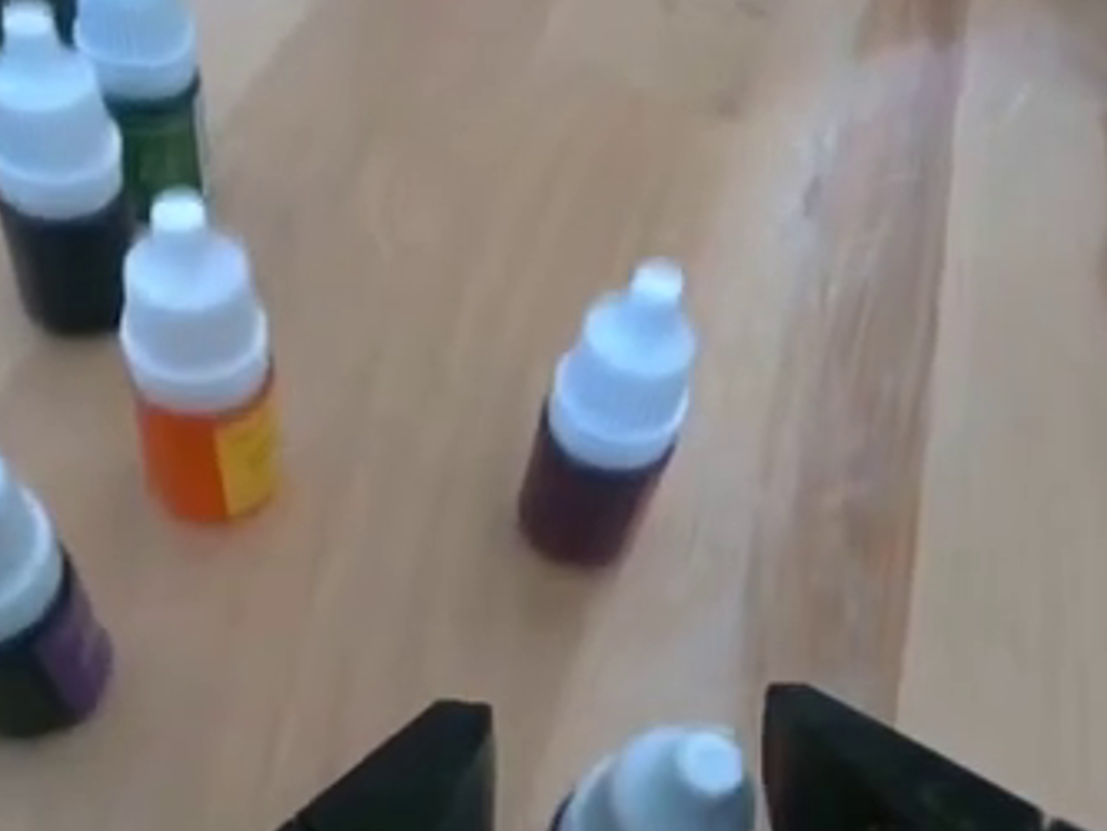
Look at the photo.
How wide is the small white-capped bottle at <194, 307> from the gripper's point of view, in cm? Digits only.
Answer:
1.7
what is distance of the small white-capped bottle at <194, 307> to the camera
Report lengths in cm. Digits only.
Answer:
12.5
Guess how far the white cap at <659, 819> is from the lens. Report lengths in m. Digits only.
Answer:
0.097
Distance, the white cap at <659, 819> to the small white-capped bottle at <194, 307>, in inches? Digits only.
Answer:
3.1
